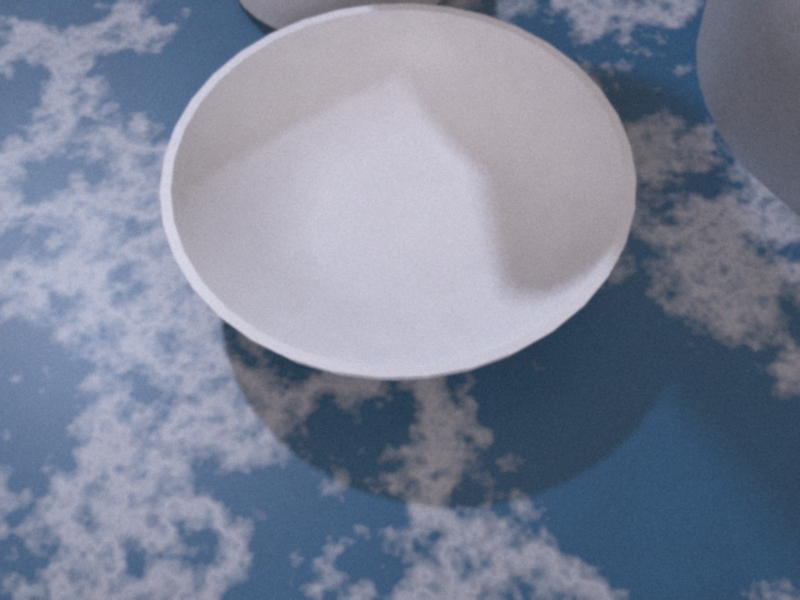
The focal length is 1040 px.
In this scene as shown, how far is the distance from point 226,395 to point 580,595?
111 millimetres

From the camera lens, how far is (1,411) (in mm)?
295

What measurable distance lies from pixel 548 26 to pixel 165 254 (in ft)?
0.52

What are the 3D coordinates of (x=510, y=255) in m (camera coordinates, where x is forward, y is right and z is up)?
(0.315, 0.033, 0.013)

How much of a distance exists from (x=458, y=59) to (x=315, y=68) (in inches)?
1.82

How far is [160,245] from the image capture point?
324 millimetres

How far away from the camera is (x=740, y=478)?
280 mm

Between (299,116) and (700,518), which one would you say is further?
(299,116)

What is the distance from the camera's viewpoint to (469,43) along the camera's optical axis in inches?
13.11

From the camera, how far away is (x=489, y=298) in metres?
0.31

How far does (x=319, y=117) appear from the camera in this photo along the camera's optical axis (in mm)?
337

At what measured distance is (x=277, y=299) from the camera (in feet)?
0.99

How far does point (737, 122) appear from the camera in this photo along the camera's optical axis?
1.086ft

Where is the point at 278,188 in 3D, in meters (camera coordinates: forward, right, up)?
(0.327, -0.038, 0.035)

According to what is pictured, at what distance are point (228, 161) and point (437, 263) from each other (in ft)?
0.23

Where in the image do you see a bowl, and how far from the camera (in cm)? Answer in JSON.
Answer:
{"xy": [398, 191], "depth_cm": 32.9}

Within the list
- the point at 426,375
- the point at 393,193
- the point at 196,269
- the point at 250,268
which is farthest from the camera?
the point at 393,193

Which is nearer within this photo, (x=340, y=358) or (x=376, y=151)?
(x=340, y=358)
